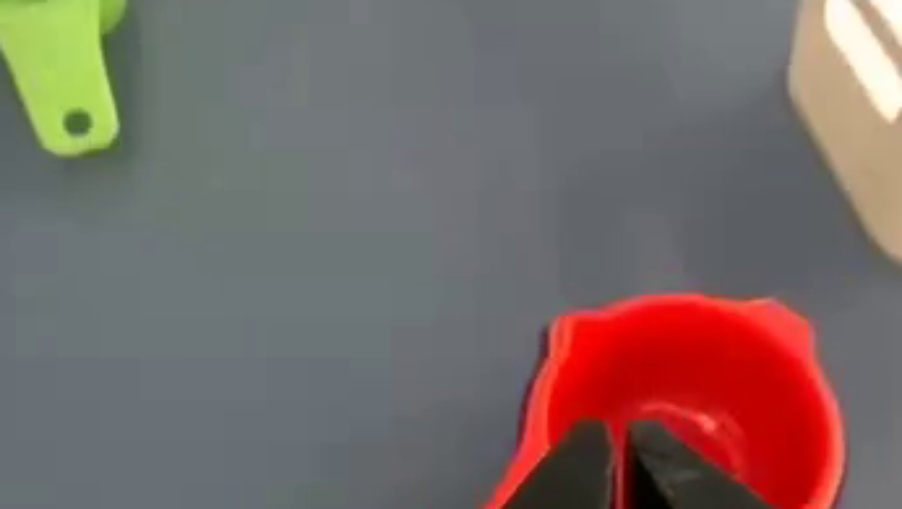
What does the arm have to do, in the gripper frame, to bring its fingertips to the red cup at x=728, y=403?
It's 0.039 m right, 0.052 m down and 0.124 m forward in the gripper's frame.
